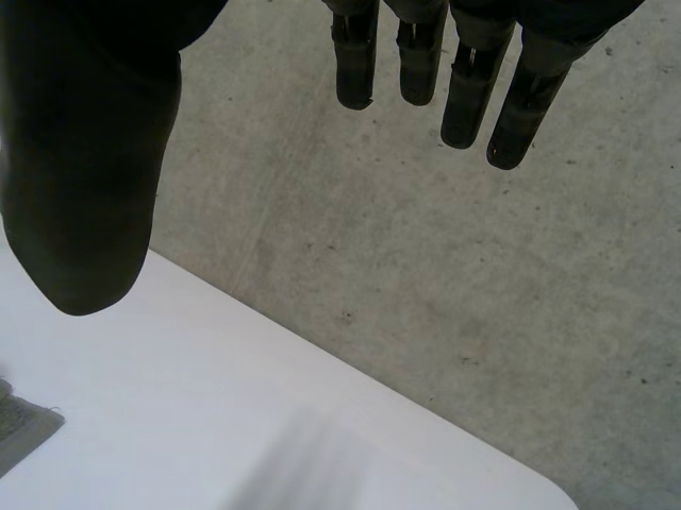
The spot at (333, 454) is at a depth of 19.2 inches.
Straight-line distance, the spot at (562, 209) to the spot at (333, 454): 18.2 inches.
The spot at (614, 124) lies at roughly 22.7 inches from the camera.
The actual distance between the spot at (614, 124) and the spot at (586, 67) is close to 3.5 inches.
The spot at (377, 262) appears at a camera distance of 27.2 inches.
